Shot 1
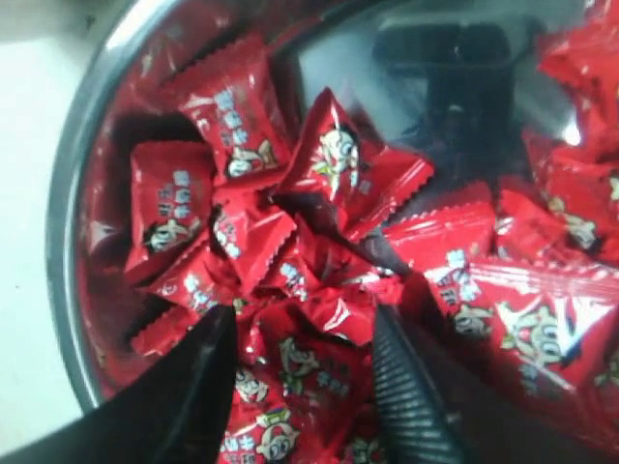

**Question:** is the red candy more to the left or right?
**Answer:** Left

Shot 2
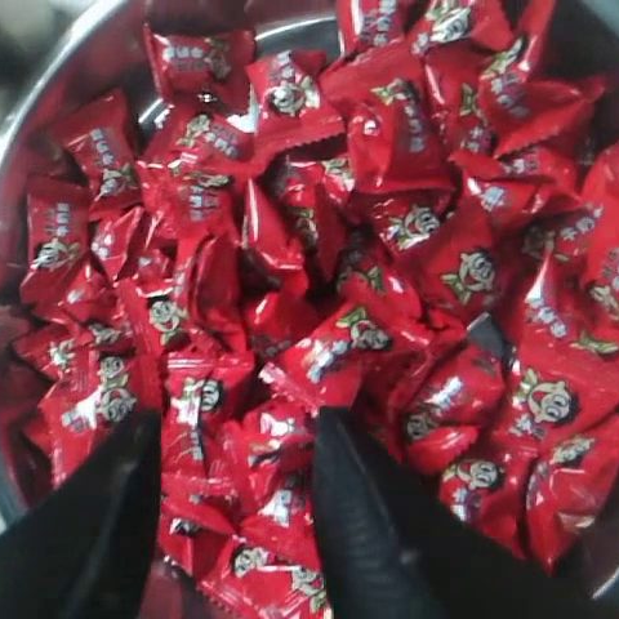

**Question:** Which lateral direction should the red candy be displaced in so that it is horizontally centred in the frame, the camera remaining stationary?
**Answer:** Right

